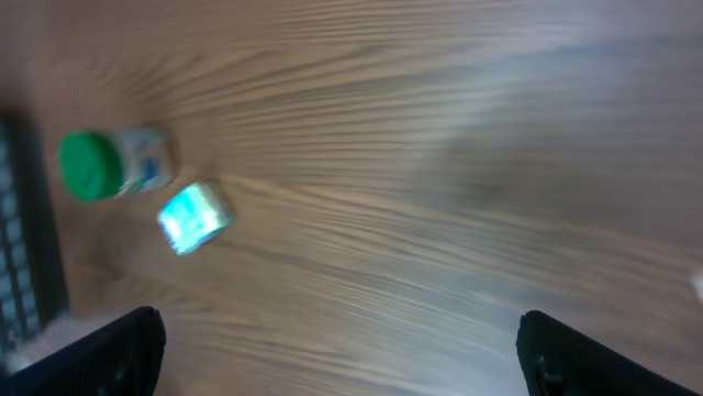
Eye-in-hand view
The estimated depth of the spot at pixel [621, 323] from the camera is 24.2 cm.
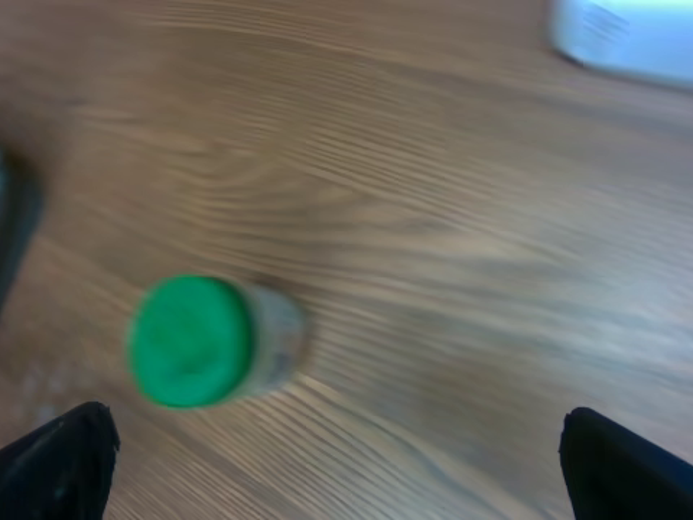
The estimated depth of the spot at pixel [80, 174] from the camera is 39.3 cm.
